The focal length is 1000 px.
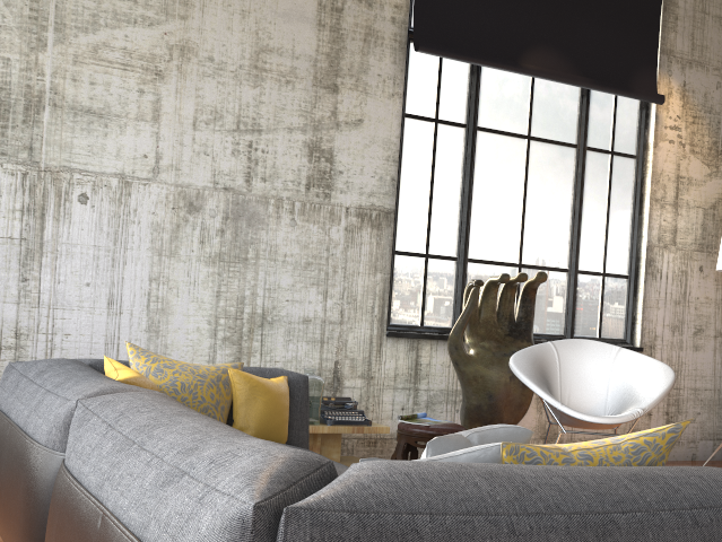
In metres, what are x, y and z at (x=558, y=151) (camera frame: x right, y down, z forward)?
(1.63, -0.98, 8.27)

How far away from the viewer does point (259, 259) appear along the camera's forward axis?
6.88 m

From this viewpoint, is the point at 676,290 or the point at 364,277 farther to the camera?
the point at 676,290

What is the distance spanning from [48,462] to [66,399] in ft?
0.71

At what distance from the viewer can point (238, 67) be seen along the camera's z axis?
680cm

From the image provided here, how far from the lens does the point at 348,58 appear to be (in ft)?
23.6

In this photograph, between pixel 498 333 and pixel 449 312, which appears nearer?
pixel 498 333

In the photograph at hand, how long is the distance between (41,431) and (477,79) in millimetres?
5571

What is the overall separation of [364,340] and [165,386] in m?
3.51

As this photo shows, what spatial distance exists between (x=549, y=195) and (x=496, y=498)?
6.67 metres

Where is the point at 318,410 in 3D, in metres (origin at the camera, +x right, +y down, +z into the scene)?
(-0.28, 0.91, 6.48)

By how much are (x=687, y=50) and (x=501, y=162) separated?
2.21 meters

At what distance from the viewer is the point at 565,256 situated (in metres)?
8.31

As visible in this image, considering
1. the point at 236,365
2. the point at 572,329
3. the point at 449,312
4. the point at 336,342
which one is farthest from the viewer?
the point at 572,329

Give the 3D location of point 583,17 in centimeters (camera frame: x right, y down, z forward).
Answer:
(182, -207, 822)

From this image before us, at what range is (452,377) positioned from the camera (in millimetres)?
7640

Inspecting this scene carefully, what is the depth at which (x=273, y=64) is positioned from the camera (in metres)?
6.93

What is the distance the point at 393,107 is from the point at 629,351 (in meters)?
2.44

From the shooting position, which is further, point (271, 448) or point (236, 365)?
point (236, 365)

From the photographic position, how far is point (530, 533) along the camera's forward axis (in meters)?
1.73

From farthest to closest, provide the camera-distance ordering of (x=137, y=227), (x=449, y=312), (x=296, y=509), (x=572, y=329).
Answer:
1. (x=572, y=329)
2. (x=449, y=312)
3. (x=137, y=227)
4. (x=296, y=509)

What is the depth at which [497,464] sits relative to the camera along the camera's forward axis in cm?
193

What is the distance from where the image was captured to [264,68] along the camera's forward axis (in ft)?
22.6
